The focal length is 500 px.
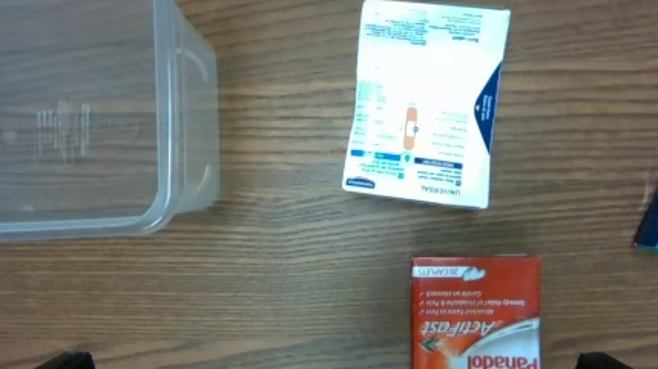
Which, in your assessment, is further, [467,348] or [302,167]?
[302,167]

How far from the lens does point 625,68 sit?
297mm

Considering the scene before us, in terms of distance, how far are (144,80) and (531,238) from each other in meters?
0.268

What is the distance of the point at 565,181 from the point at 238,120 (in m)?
0.206

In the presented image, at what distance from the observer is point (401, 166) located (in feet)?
0.889

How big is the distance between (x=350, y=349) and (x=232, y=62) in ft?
0.656

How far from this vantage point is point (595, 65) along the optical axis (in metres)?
0.299

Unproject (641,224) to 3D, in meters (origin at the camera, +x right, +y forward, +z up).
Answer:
(0.184, 0.291, -0.024)

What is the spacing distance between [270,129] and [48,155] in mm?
157

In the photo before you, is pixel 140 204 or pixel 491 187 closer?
pixel 491 187

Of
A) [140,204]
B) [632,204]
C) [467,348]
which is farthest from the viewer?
[140,204]

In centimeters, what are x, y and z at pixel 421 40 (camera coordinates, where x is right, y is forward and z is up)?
(5.0, 27.5, 7.9)

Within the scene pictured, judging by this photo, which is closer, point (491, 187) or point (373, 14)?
point (373, 14)

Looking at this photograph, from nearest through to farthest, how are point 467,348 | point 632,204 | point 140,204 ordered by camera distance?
point 467,348, point 632,204, point 140,204

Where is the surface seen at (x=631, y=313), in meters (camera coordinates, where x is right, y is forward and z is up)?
(0.179, 0.292, -0.076)

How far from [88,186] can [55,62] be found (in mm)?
89

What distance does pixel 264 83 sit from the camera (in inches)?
12.72

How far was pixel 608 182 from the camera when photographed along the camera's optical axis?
29.6 centimetres

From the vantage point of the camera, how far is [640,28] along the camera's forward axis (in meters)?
0.297

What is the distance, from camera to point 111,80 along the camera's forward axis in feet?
1.102

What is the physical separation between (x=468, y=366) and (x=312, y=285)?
0.343 feet

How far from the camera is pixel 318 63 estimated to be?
0.320 meters

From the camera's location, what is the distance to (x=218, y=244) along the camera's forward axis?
1.060 ft
